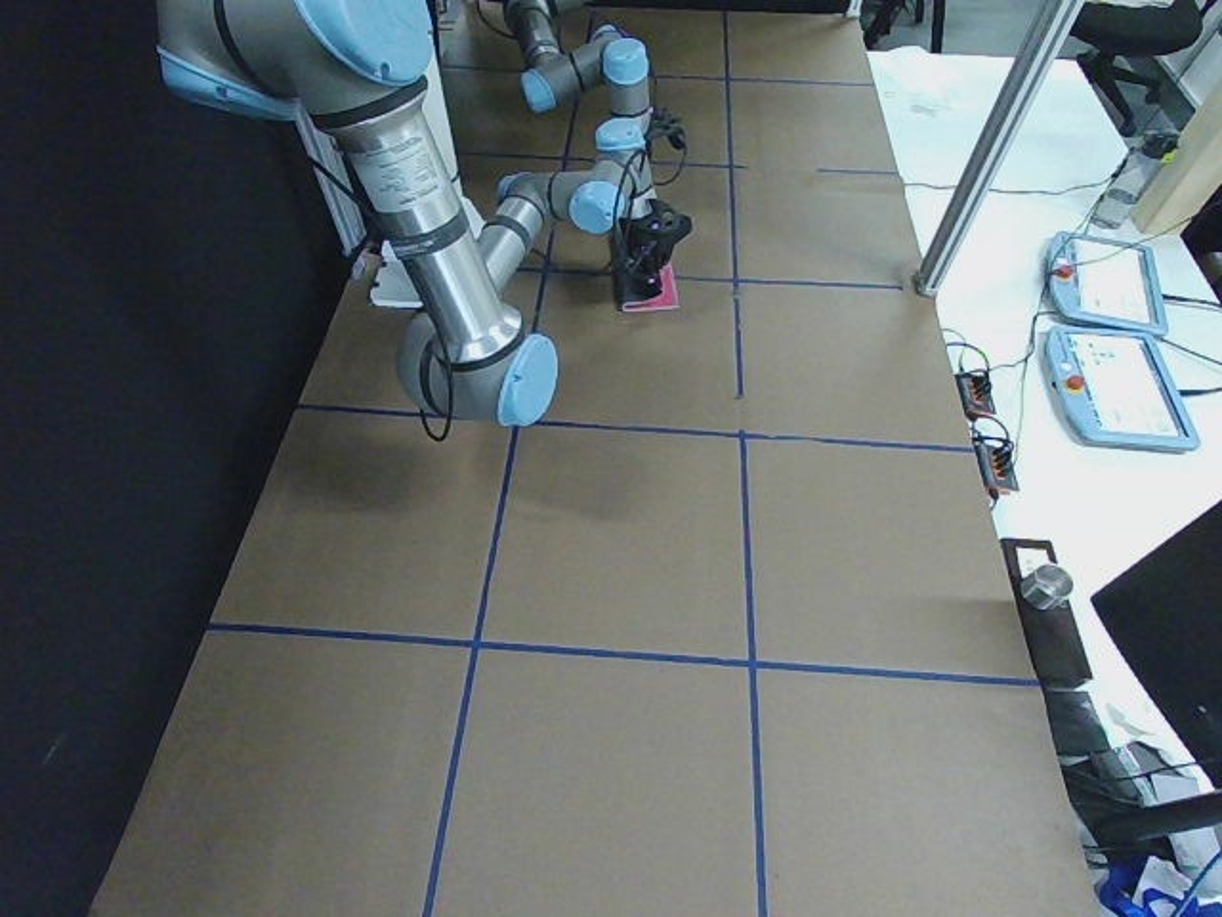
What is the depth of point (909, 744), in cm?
94.3
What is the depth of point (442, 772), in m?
0.92
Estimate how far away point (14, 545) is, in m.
0.78
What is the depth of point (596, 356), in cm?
134.4
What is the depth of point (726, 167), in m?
1.69
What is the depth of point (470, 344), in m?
0.82
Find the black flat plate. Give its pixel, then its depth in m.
(1054, 639), 1.064 m
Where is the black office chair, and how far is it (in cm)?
(1137, 31), 297.0 cm
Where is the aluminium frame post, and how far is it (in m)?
(1047, 31), 1.018 m
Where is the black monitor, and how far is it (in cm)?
(1165, 612), 88.1 cm
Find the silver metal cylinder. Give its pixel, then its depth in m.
(1047, 585), 1.083 m
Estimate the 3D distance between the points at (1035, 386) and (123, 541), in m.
1.63
